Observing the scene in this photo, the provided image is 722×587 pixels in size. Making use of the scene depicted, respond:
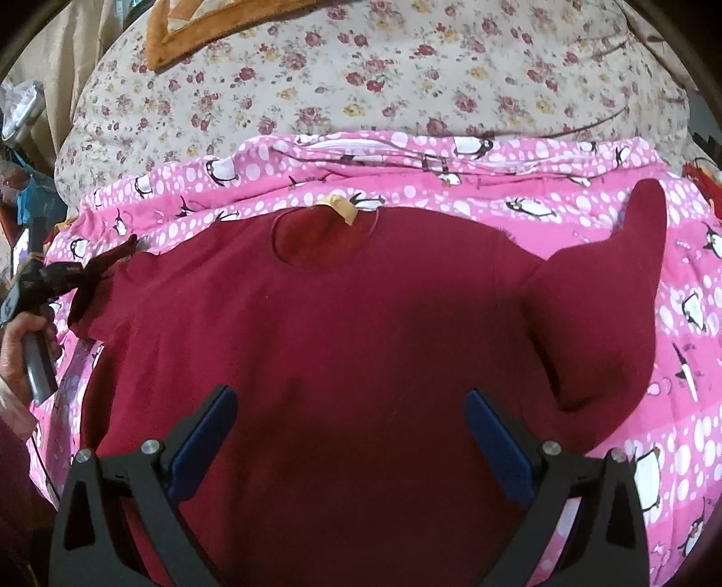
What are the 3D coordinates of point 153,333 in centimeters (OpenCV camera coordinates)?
(-16.8, 2.1, 19.5)

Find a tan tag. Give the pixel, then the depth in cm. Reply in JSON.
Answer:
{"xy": [344, 208], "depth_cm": 24.0}

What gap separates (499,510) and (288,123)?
41.7 cm

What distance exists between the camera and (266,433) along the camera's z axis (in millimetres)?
138

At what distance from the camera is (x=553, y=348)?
0.113 m

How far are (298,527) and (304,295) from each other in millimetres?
150

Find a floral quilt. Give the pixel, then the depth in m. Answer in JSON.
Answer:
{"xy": [362, 77], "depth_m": 0.263}

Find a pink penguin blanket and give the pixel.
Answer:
(691, 407)

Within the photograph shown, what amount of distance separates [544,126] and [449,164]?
15.4 centimetres

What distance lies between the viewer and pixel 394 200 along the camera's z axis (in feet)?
0.911

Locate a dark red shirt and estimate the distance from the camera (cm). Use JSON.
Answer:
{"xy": [351, 326], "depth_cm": 17.3}

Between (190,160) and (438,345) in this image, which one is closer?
(438,345)

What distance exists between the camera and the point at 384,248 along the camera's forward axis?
211 millimetres

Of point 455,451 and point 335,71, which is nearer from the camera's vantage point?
point 455,451

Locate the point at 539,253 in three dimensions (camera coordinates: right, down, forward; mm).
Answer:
(156, -45, 185)

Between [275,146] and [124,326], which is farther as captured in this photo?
[275,146]

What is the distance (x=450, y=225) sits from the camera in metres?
0.209

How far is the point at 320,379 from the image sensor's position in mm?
155

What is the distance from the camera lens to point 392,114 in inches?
10.45

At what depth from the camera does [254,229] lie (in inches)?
9.95

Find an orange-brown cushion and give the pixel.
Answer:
[189,32]

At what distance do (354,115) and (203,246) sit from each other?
9.22 inches
